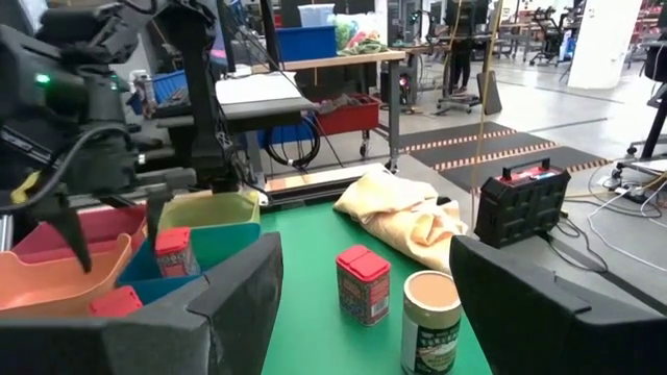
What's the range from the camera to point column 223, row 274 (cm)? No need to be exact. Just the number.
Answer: 7
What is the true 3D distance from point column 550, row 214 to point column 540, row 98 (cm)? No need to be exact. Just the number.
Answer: 389
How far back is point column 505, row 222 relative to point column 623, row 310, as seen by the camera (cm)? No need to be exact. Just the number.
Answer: 178
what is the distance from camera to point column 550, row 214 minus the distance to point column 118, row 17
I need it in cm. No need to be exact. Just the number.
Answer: 162
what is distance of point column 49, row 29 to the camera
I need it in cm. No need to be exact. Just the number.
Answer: 34
